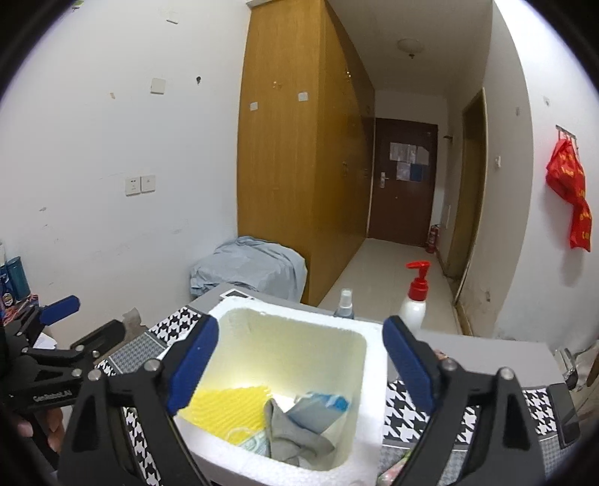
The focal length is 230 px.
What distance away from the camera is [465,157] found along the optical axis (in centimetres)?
186.5

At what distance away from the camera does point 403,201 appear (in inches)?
130.79

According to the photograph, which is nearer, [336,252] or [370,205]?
[336,252]

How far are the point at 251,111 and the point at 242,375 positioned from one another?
154.9cm

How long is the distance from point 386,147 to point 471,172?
161.3 cm

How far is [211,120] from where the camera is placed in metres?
1.155

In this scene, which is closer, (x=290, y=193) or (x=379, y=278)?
(x=290, y=193)

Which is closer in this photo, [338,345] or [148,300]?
[338,345]

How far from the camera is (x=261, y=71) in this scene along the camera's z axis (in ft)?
3.835

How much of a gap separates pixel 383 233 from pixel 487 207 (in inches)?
90.91

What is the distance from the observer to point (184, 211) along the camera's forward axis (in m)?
1.160

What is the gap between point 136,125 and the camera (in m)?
0.738

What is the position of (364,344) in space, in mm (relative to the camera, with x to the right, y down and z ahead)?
(58, 81, 190)

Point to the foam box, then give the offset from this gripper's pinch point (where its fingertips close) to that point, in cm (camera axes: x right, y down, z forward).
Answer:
(369,378), offset (5.0, 5.5, 1.8)

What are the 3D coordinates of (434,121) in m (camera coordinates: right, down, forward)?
(2.089, -2.082, 2.676)

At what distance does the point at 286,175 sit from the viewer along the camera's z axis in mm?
1349

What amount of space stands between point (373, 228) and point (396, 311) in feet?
7.068

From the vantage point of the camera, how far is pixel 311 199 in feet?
4.378
